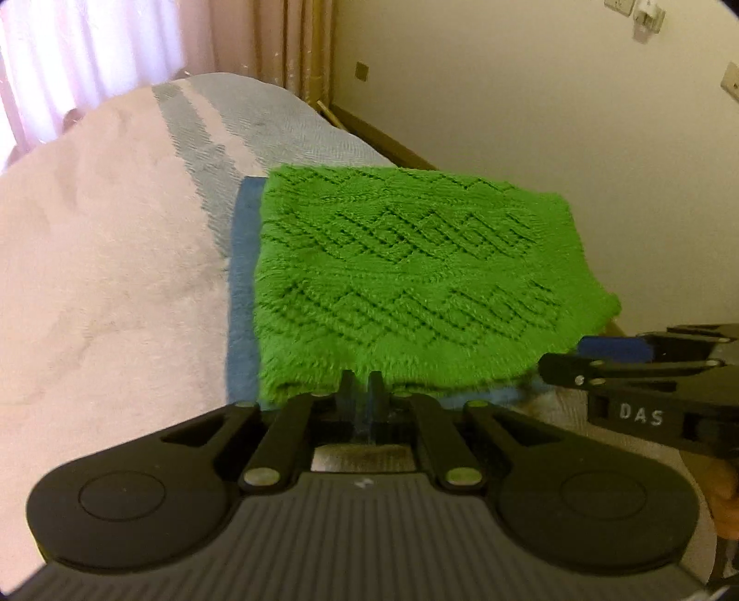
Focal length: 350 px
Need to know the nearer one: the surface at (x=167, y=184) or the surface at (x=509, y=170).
surface at (x=167, y=184)
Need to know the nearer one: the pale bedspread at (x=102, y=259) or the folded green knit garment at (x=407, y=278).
folded green knit garment
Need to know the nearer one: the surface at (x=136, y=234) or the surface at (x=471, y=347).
surface at (x=471, y=347)
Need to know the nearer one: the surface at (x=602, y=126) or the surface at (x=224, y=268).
surface at (x=224, y=268)
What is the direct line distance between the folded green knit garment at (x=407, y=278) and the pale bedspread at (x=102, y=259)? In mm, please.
345
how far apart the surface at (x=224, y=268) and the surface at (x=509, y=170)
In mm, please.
1077
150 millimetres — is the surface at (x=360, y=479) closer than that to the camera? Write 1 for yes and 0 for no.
1
